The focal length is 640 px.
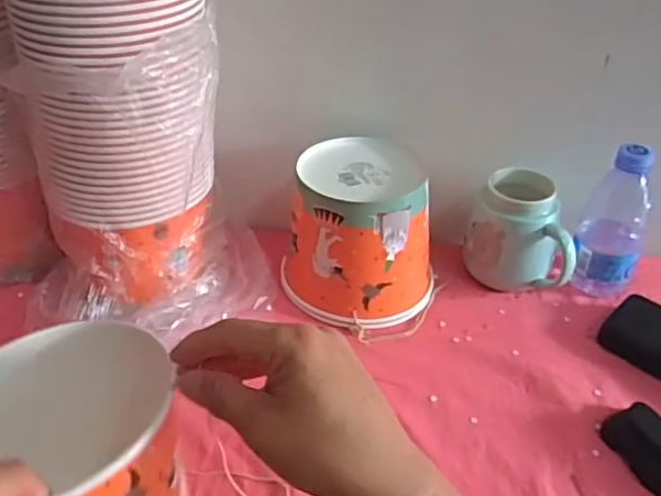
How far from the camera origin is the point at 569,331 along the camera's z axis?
2.193ft

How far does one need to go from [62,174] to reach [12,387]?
7.61 inches

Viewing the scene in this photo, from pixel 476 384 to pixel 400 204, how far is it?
18.0 centimetres

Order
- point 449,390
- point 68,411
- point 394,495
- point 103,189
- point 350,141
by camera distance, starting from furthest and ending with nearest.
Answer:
point 350,141, point 449,390, point 103,189, point 68,411, point 394,495

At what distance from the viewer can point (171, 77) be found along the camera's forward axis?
1.625ft

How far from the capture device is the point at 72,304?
605 millimetres

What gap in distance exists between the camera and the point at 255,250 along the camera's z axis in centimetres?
68.9

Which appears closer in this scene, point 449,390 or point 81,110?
point 81,110

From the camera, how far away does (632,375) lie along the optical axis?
62.9cm

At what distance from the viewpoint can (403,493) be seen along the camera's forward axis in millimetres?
326

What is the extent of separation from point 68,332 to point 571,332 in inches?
18.82

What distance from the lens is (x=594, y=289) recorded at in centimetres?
72.5

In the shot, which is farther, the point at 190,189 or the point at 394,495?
the point at 190,189

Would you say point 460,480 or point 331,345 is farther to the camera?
point 460,480

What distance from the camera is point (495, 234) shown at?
670mm

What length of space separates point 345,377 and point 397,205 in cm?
28.8

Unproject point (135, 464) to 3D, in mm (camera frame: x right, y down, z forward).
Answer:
(-111, 123, 363)

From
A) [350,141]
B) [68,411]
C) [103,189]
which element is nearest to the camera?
[68,411]

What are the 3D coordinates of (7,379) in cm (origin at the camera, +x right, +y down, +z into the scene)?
(-23.4, 9.6, 44.8)

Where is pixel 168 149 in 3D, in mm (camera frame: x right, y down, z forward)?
(-138, -85, 531)

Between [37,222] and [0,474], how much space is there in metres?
0.41

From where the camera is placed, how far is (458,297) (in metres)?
0.71

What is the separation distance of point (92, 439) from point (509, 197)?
0.45 meters
